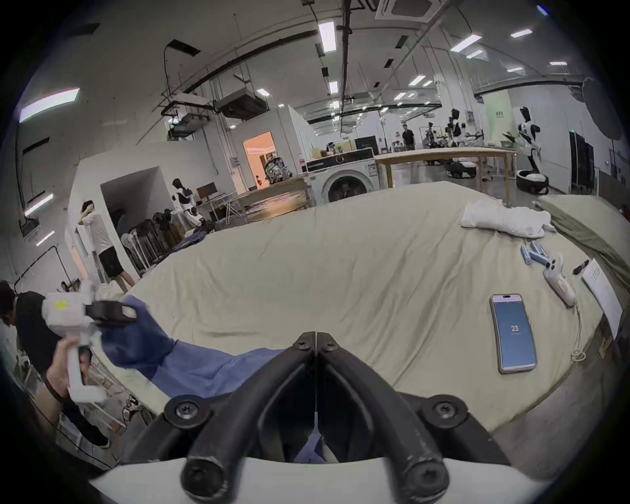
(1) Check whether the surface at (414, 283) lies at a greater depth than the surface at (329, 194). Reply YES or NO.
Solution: NO
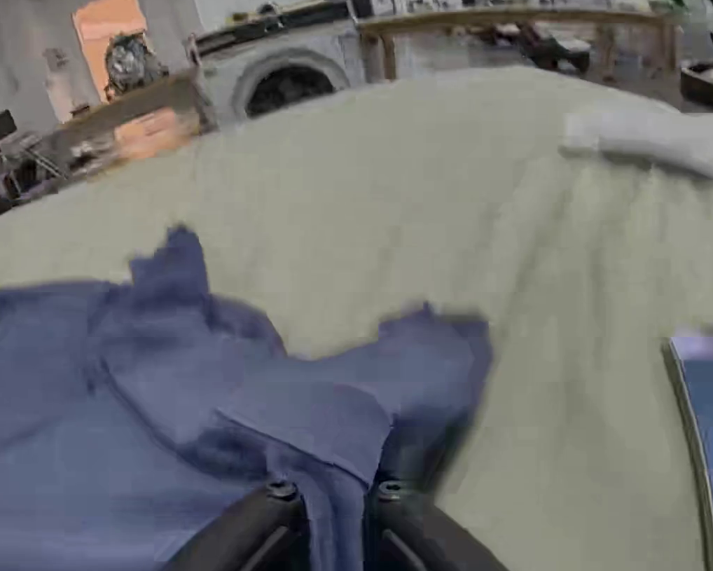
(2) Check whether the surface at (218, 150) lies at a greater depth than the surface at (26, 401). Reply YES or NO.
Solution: YES
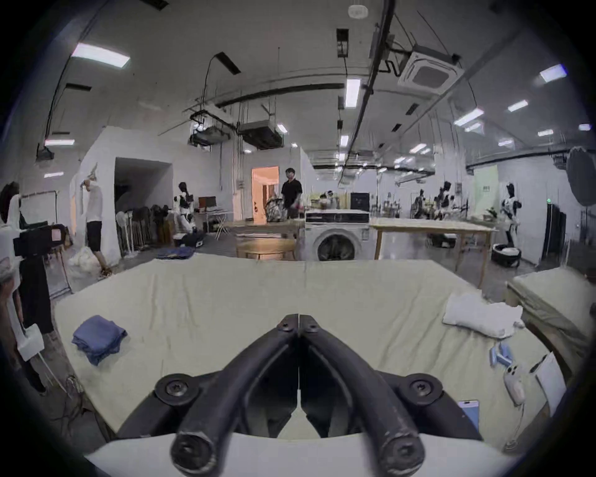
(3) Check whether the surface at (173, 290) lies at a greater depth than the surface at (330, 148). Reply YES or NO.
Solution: NO
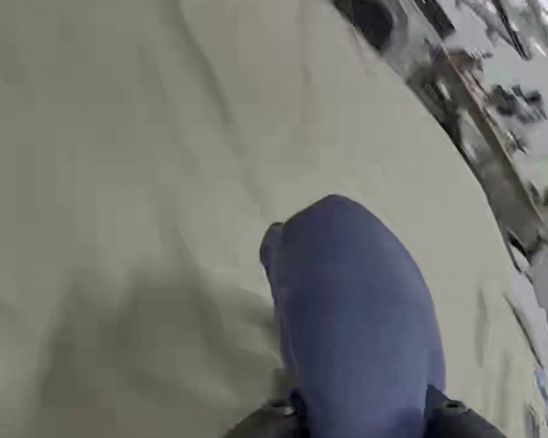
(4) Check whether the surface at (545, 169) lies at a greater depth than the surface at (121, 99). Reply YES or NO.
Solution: YES
